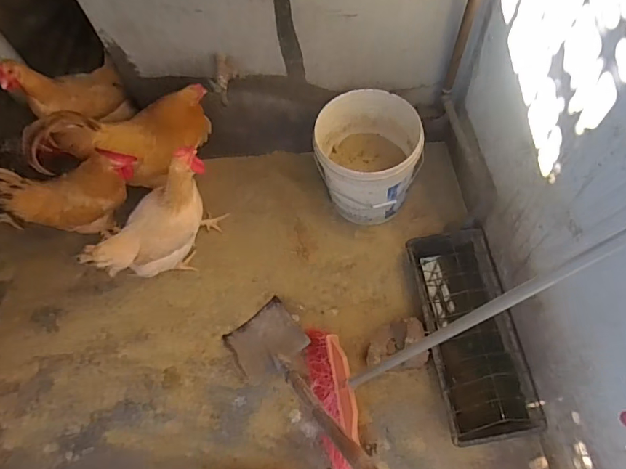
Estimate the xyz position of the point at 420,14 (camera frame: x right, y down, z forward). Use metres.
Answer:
(0.287, -0.584, 1.149)

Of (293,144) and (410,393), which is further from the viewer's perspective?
(293,144)

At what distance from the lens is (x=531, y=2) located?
2.939ft

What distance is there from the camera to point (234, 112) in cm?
145.6

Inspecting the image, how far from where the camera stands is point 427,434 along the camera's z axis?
47.99 inches

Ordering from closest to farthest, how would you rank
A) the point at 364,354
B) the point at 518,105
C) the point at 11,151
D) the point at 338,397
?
1. the point at 518,105
2. the point at 338,397
3. the point at 364,354
4. the point at 11,151

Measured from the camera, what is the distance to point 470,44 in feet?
4.051

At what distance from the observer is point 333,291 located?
1.413 m

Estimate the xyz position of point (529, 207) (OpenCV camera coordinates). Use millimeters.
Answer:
(533, -67, 1055)

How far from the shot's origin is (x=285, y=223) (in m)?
1.507

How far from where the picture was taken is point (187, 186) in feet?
4.056

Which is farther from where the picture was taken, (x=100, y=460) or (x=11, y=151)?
(x=11, y=151)

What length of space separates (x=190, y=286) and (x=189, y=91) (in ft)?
1.934

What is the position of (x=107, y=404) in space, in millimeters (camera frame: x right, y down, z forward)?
(-565, 473, 1354)

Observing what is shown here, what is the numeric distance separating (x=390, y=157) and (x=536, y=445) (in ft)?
3.009

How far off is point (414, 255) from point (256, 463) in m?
0.714

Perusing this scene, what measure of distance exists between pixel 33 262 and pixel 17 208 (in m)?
0.341

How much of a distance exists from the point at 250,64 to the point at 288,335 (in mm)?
773

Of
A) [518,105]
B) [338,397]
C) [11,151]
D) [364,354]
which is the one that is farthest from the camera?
[11,151]

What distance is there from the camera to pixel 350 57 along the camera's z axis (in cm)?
126.5

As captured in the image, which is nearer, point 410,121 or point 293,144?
point 410,121

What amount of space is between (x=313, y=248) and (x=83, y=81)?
0.844m

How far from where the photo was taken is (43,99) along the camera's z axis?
53.13 inches
